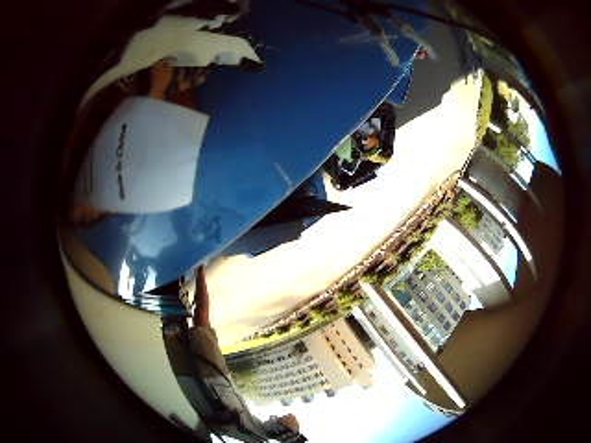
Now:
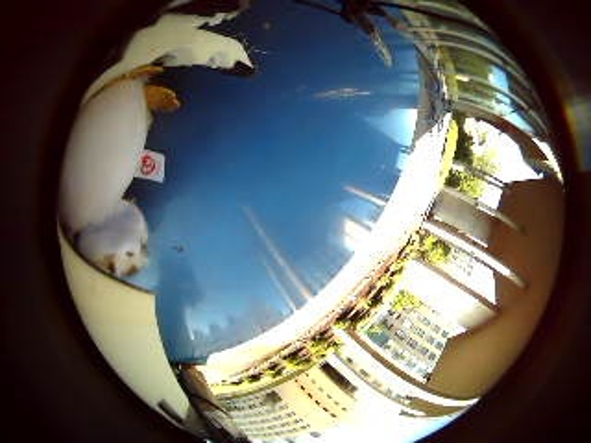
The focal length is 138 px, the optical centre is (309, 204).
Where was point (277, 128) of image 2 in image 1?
out of view
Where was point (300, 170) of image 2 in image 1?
out of view
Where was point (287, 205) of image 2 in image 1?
out of view
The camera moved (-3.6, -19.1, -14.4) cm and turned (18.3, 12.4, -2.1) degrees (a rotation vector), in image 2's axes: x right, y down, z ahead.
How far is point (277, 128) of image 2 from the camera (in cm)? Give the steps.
Same point in image 1: out of view, so can't triangulate
Depth by eye ≈ 8.8 cm
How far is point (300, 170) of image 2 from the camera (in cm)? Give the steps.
Same point in image 1: out of view, so can't triangulate
Depth by eye ≈ 11.4 cm
